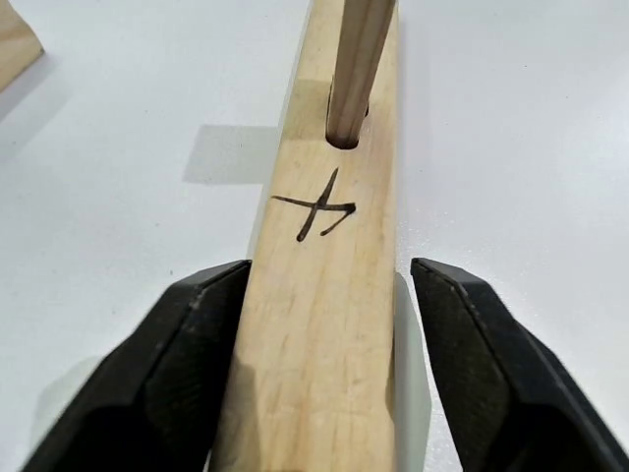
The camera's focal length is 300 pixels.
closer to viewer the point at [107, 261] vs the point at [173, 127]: point at [107, 261]
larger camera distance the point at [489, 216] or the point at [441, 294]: point at [489, 216]
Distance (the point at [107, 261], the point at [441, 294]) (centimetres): 11.0
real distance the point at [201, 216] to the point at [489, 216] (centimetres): 11.9
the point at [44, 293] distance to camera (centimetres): 9.7
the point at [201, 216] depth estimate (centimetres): 11.5
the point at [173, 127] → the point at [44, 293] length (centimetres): 8.0
